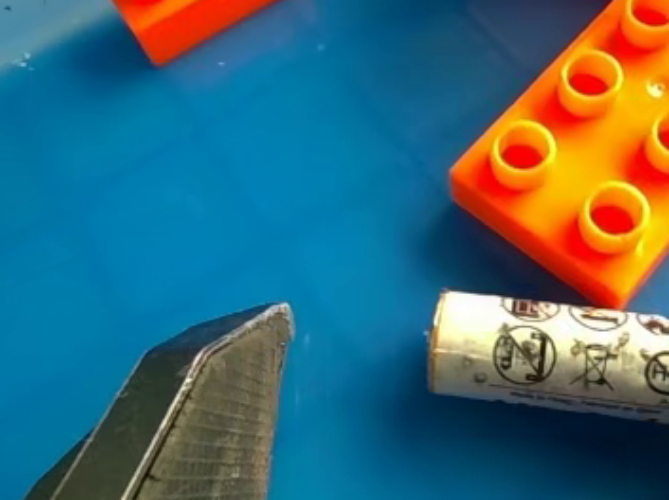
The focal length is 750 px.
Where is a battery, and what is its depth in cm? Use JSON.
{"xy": [622, 364], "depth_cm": 9.4}
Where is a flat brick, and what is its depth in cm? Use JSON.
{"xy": [656, 103], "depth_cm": 11.4}
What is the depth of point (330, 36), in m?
0.137
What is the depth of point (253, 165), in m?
0.127
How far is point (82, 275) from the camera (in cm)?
12.1
